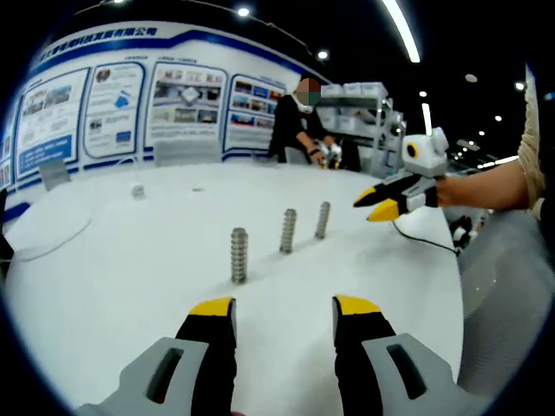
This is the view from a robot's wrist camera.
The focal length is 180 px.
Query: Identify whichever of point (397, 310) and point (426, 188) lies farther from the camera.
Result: point (426, 188)
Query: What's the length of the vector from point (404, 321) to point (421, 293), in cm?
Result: 6.5
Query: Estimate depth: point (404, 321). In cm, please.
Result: 13.0
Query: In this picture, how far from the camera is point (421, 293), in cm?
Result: 16.5
